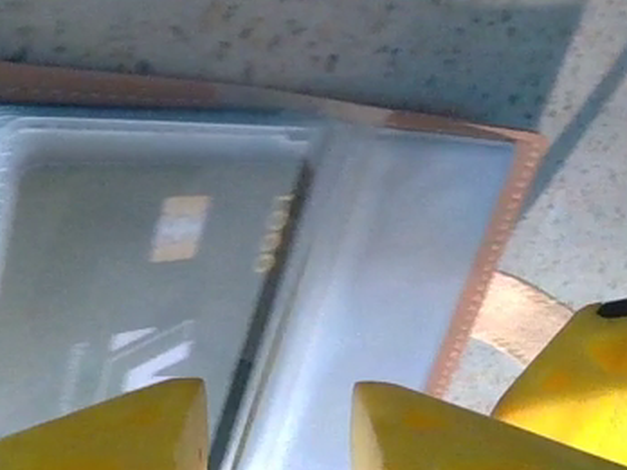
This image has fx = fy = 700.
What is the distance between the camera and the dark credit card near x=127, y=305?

10.5 centimetres

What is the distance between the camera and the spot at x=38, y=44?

9.0 centimetres

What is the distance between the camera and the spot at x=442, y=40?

15.1 centimetres

